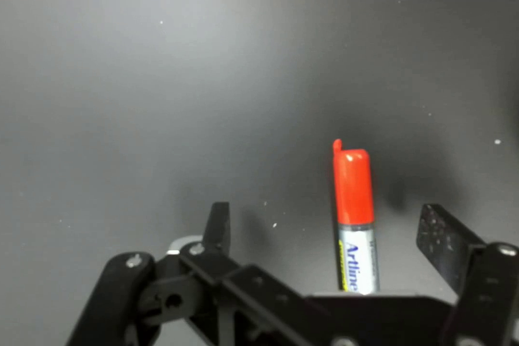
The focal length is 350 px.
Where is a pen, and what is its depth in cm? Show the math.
Pixel: (357, 263)
Edge pixels: (337, 217), (373, 215)
Size in pixels = √((373 − 337)² + (217 − 215)²) = 36 px
Actual size ≈ 1.8 cm
Depth = focal length × actual size / size in pixels = 350 × 1.8 / 36 = 17.5 cm
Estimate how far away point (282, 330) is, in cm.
7.5
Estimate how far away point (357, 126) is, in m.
0.19
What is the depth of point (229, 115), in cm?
19.4
